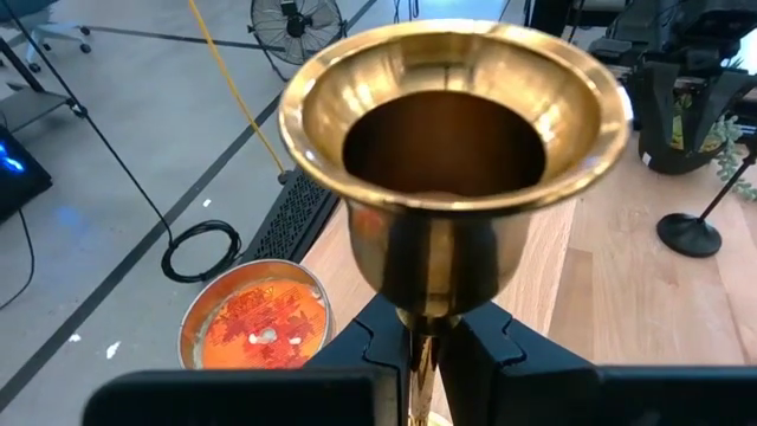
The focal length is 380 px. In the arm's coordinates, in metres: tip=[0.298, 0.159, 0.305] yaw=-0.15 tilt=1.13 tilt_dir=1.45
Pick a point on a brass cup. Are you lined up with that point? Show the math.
Brass cup: pixel (455, 154)
Where the gripper would land if lowered vertically: (417, 284)
Gap right in the image ≈ 0.009 m
Gap up in the image ≈ 0.006 m
Image right, in the arm's axes = (cos(yaw), sin(yaw)) = (cos(-0.15), sin(-0.15)) = (0.989, -0.149)
Image up, in the arm's axes = (-sin(yaw), cos(yaw)) = (0.149, 0.989)
Move = gap right * image right + gap up * image up = 0.009 * (0.989, -0.149) + 0.006 * (0.149, 0.989) = (0.010, 0.005) m
New position = tip + move = (0.298, 0.159) + (0.010, 0.005) = (0.308, 0.164) m
Distance to move = sqrt(0.010^2 + 0.005^2) = 0.011 m
Lined up (within 0.02 m)? 0.011 < 0.02, so yes
